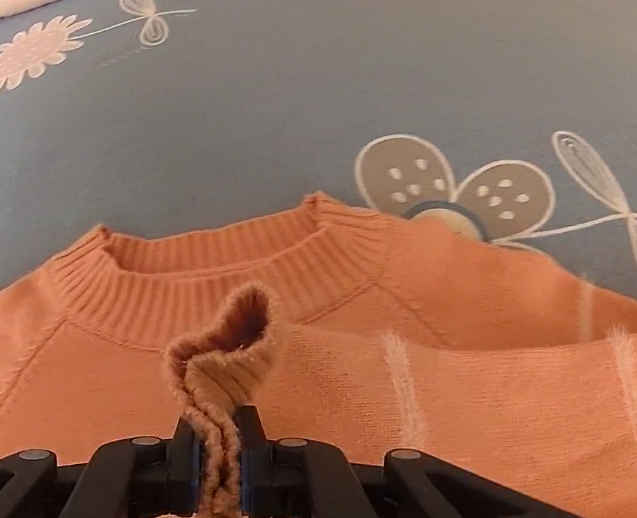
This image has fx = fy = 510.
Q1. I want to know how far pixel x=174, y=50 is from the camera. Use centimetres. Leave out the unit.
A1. 42.5

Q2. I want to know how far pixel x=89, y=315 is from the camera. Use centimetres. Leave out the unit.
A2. 27.2

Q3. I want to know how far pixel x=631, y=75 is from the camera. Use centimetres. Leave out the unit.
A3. 38.9

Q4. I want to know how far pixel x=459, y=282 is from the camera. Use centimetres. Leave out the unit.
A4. 28.3

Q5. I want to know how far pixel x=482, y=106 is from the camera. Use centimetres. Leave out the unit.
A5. 36.6

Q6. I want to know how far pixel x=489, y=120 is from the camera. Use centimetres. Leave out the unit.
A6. 35.9

